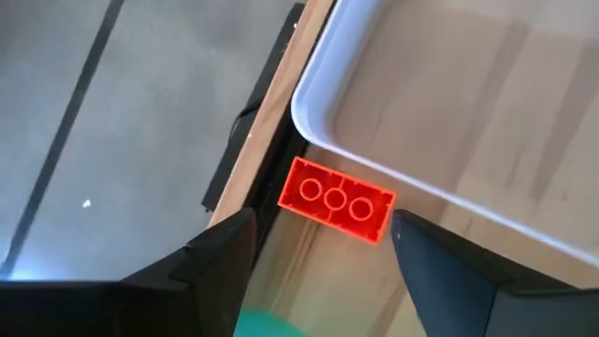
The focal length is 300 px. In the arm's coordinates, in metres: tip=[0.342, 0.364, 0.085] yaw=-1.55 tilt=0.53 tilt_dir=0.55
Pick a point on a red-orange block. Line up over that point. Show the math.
Red-orange block: pixel (342, 201)
Spot straight below the gripper: (353, 216)
Offset right in the picture ≈ -0.007 m
Offset up in the picture ≈ 0.008 m
Picture right, in the arm's axes = (cos(yaw), sin(yaw)) = (cos(-1.55), sin(-1.55)) = (0.021, -1.000)
Picture up, in the arm's axes = (-sin(yaw), cos(yaw)) = (1.000, 0.021)
Move = offset right * picture right + offset up * picture up = -0.007 * (0.021, -1.000) + 0.008 * (1.000, 0.021) = (0.008, 0.007) m
Target = tip + move = (0.342, 0.364) + (0.008, 0.007) = (0.350, 0.371) m
Length of the move = sqrt(0.008^2 + 0.007^2) = 0.011 m
Lined up to begin with (within 0.02 m)? 0.011 < 0.02, so yes
